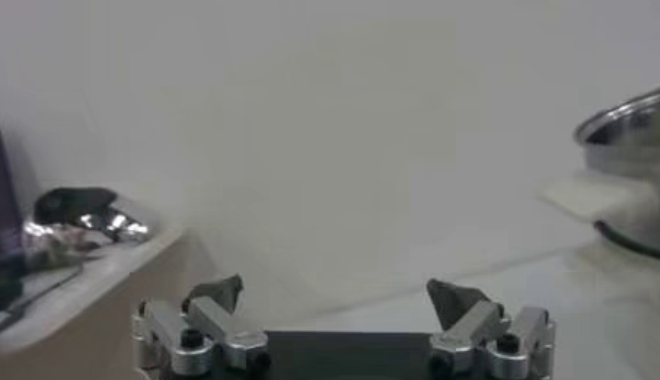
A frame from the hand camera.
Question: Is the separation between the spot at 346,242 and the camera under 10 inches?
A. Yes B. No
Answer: B.

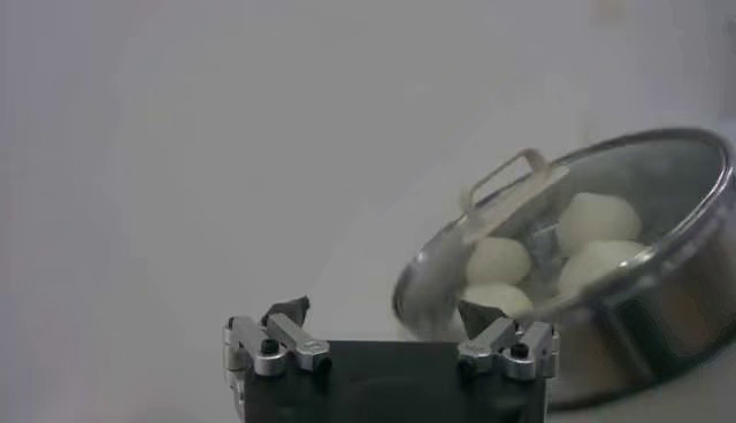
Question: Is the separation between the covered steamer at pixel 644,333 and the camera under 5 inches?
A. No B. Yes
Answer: A.

